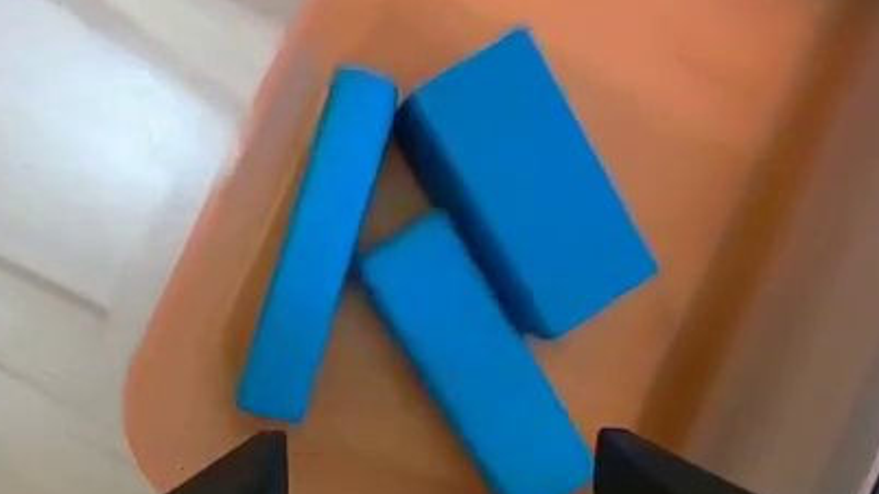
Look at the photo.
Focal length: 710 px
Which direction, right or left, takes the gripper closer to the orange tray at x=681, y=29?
Right.

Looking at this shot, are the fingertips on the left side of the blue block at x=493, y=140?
Yes.

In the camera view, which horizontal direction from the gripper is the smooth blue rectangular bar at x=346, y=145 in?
Left.

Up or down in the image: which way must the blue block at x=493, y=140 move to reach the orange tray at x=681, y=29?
Up.

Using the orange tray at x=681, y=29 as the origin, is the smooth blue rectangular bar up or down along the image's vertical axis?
Down.

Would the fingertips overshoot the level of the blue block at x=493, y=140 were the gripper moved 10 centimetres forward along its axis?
Yes.

